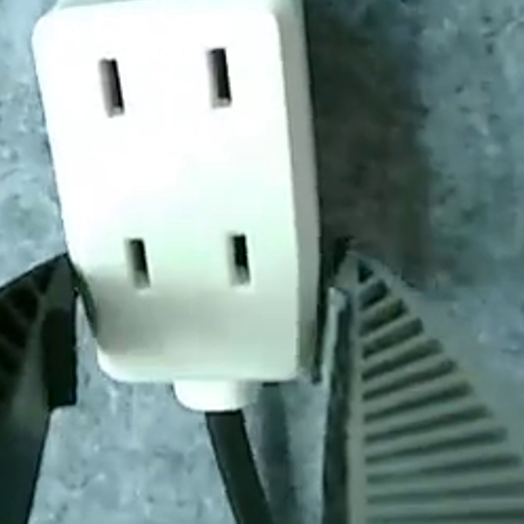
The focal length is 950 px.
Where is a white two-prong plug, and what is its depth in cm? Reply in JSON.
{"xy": [170, 72], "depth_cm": 10.6}
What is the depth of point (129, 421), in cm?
14.0
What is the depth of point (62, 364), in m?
0.119
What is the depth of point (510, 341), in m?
0.123
